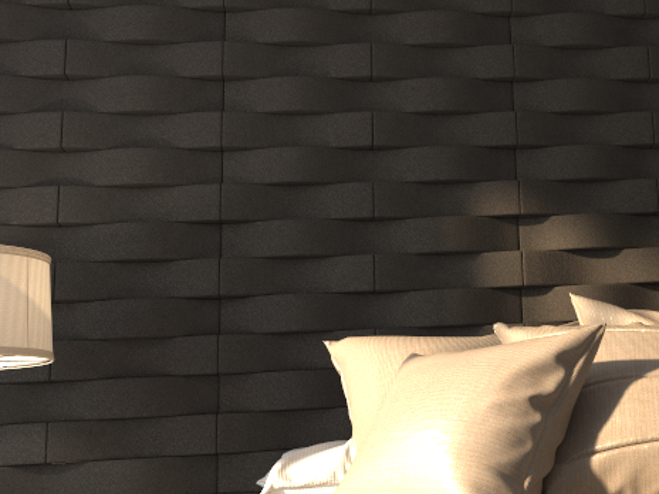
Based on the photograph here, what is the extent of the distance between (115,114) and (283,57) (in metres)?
0.46

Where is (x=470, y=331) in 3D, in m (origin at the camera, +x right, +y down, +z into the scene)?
(0.38, 0.23, 3.43)

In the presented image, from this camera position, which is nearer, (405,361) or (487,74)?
(405,361)

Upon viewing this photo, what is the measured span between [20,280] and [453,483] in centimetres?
110

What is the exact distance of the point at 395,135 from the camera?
3.50 meters

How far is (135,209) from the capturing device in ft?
11.5

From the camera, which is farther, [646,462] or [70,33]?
[70,33]

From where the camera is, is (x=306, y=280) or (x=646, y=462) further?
(x=306, y=280)

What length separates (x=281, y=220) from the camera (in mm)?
3450

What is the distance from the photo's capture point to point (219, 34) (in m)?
3.58

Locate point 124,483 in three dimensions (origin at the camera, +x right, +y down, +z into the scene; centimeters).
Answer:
(-49, 58, 334)

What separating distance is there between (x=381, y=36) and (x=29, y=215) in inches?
40.6

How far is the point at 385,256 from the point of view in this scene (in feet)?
11.3

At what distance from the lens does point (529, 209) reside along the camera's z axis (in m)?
3.45

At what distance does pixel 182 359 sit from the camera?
341cm

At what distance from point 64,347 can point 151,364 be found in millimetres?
212

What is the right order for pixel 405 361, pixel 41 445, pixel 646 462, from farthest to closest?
pixel 41 445
pixel 405 361
pixel 646 462

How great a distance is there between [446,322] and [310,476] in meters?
0.68

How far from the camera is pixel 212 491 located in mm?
3384

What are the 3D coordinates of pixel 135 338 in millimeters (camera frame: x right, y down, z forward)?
(-480, 228, 3430)

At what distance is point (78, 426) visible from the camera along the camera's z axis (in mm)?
3380

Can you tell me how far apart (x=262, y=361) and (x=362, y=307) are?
0.29 meters

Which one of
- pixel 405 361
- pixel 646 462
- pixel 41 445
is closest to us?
pixel 646 462
